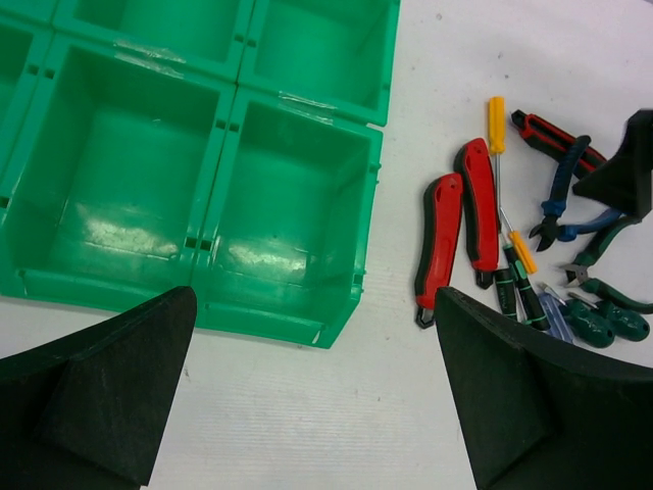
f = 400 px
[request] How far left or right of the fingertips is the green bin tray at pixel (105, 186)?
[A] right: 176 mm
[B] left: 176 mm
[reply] B
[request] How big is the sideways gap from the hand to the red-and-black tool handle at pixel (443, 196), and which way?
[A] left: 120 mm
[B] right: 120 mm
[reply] B
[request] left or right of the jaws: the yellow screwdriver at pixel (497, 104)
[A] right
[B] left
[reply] A
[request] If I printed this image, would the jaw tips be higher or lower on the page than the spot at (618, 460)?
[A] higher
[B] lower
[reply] A
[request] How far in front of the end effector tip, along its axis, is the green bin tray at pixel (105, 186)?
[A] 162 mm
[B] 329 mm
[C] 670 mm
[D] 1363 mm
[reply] A
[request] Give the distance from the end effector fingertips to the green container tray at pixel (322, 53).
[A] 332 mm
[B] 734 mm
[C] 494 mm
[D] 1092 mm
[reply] A
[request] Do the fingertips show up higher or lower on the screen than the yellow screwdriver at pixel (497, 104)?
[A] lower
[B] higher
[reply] A
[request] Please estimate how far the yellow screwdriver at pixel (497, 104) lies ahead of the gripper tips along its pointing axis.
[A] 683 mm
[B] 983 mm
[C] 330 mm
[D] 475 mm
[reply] C
